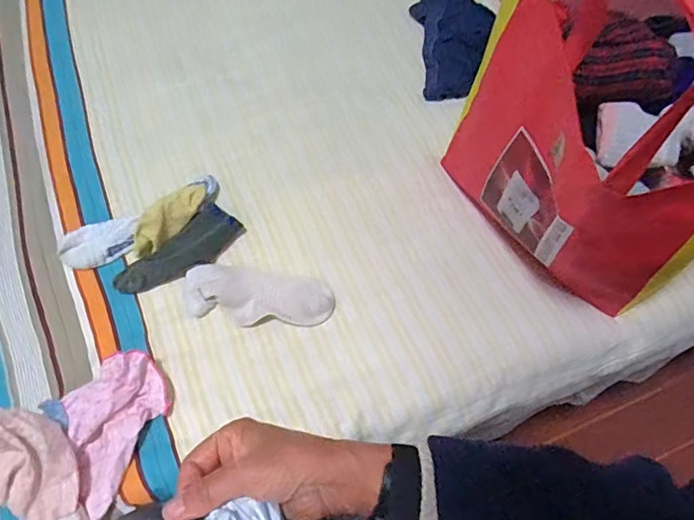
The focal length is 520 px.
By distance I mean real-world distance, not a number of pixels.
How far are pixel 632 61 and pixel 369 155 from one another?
0.316 metres

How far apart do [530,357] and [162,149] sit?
20.46 inches

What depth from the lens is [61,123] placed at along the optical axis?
683mm

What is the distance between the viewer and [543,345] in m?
0.572

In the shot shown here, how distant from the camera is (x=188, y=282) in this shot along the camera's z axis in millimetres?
592

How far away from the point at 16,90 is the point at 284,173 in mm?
385

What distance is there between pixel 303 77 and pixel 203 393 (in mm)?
448

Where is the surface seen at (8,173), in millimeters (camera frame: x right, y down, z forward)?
(-426, -109, 650)

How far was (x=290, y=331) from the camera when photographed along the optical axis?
58.7 centimetres

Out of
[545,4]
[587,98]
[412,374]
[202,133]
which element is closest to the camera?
[545,4]

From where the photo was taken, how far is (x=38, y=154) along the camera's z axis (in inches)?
26.02

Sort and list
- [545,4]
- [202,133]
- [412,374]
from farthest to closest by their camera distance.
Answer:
[202,133] > [412,374] > [545,4]

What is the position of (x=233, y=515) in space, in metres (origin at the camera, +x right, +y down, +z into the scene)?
(-0.074, 0.165, 0.334)

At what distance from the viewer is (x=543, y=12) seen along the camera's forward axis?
16.59 inches

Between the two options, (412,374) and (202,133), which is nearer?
(412,374)

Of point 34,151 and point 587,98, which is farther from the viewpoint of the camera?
point 34,151

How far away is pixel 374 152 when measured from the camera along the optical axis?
0.673m

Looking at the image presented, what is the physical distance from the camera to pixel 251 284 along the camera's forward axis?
0.609 m

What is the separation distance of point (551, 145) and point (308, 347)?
32.2 cm

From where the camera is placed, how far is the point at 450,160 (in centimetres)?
65.5

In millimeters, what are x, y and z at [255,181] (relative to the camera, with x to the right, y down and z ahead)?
(-117, -100, 655)

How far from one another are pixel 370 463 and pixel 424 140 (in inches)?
18.30

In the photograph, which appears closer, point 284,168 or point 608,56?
point 608,56
